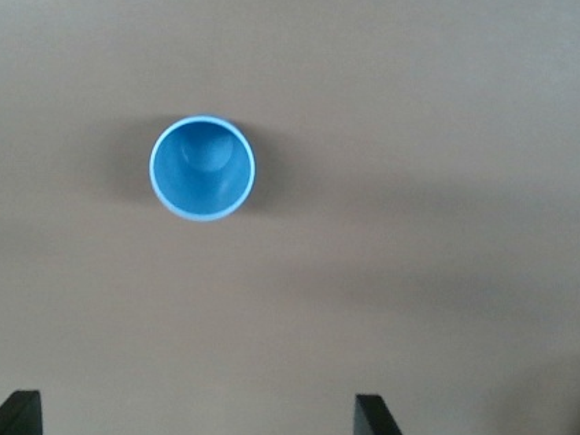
the sky-blue cup at [202, 162] horizontal side vs hand = left
the sky-blue cup at [202, 162] approach depth from the jaw tips = 350 millimetres
Aim at the sky-blue cup at [202, 162] image vertical direction = up
